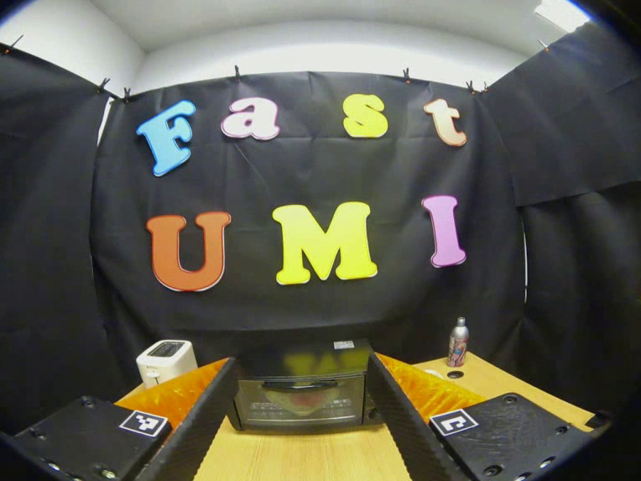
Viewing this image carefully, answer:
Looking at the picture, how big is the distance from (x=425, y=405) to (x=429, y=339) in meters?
0.875

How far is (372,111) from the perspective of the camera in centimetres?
93.8

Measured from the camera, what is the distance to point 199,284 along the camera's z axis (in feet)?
2.459

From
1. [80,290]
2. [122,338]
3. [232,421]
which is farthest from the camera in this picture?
[122,338]

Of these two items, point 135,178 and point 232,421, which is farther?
point 135,178

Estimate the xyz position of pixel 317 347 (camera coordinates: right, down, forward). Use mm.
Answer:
(-4, 275, 566)

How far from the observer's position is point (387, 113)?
3.088 ft

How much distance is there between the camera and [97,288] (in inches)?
25.89

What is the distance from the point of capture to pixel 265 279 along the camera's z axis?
2.558 ft

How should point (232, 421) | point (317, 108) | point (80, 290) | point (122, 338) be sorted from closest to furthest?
point (232, 421), point (80, 290), point (122, 338), point (317, 108)

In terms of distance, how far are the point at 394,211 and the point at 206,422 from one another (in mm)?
867

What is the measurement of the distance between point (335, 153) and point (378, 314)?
0.632 meters

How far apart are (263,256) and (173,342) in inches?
15.75

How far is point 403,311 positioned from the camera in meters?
0.805

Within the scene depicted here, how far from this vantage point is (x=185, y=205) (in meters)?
0.800

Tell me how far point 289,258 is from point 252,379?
1.509ft

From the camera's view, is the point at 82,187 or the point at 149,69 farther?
the point at 149,69

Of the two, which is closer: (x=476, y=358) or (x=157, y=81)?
(x=476, y=358)

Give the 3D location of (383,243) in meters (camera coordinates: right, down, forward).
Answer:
(0.204, 0.009, 0.845)

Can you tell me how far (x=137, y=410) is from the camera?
66 millimetres

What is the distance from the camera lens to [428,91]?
944 mm

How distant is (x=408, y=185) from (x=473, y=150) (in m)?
0.352

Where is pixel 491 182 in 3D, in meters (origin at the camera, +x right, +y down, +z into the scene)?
(0.669, -0.257, 0.872)
